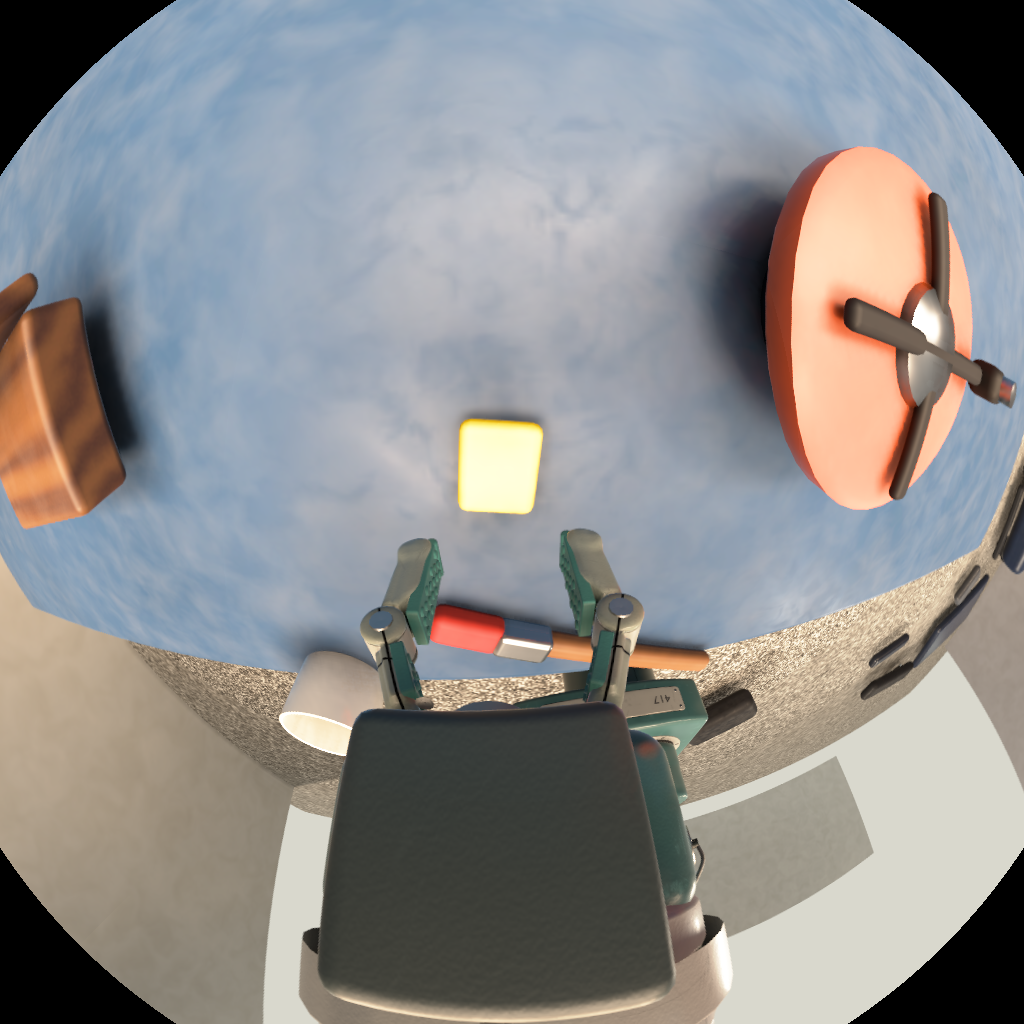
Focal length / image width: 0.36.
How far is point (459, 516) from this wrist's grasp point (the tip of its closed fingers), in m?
0.090

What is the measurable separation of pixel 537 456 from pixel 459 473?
0.039 meters

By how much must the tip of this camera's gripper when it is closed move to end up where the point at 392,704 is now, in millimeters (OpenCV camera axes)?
(-23, 25, -46)

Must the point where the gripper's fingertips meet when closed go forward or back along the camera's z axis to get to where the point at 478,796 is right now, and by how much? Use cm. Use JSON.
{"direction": "back", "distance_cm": 9.1}

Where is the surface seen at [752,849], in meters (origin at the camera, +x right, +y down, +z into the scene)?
(6.463, 9.069, 5.354)

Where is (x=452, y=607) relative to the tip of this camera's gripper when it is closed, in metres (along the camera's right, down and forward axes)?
(-0.035, 0.044, 0.116)

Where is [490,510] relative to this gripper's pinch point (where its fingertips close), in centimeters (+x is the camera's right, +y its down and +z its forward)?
(-0.7, -1.9, 7.1)

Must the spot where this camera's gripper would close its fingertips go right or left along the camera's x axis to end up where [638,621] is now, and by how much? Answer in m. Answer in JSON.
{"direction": "right", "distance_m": 0.036}

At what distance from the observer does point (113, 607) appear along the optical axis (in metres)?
0.256

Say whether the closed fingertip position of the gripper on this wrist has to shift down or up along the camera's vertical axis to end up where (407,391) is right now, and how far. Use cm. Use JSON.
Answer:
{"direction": "up", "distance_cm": 7.6}

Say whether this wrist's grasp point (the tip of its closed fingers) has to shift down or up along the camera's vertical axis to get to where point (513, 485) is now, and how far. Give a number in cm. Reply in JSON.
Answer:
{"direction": "up", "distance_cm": 3.2}

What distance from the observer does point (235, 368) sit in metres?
0.148

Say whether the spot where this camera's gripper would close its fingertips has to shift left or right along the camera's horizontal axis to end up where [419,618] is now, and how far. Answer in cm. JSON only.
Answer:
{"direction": "left", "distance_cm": 2.1}

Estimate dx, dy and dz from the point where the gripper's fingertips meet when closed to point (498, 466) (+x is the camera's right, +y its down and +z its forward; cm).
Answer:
(-0.3, -4.0, 5.7)

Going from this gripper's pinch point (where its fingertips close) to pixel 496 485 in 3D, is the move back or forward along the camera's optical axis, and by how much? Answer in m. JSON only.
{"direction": "forward", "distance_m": 0.063}

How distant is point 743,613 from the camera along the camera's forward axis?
0.268 metres

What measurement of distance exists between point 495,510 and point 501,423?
4.6cm

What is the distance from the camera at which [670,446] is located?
18.5 cm

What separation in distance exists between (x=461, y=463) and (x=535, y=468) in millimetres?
36

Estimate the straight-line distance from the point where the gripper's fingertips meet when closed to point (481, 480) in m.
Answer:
0.071
